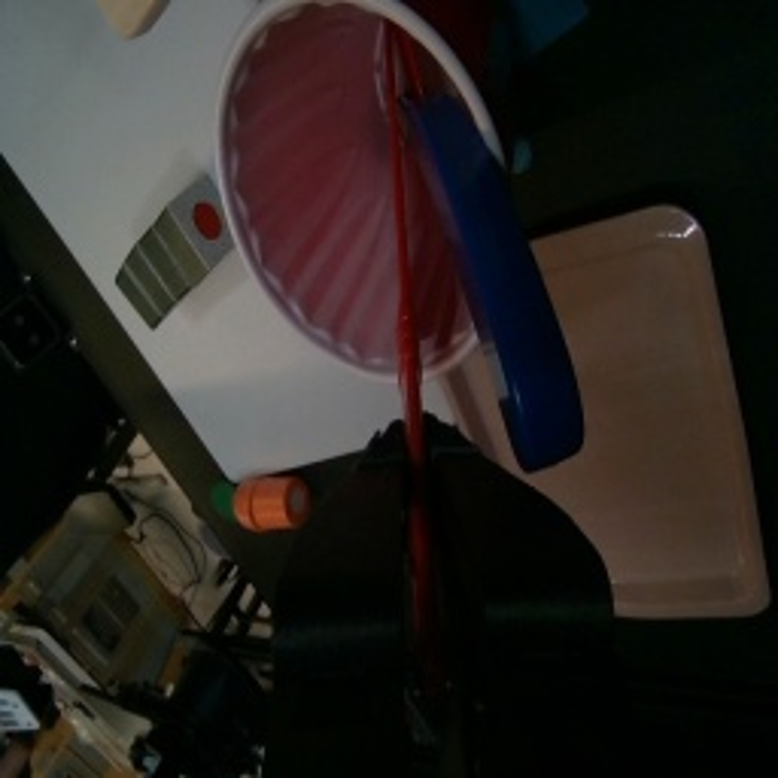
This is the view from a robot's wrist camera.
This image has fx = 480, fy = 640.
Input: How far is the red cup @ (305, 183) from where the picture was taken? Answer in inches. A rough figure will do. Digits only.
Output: 8
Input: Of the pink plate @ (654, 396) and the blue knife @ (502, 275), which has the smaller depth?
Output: blue knife
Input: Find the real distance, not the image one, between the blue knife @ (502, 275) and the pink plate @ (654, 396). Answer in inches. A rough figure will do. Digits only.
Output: 7
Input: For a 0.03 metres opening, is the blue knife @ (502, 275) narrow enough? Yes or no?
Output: yes
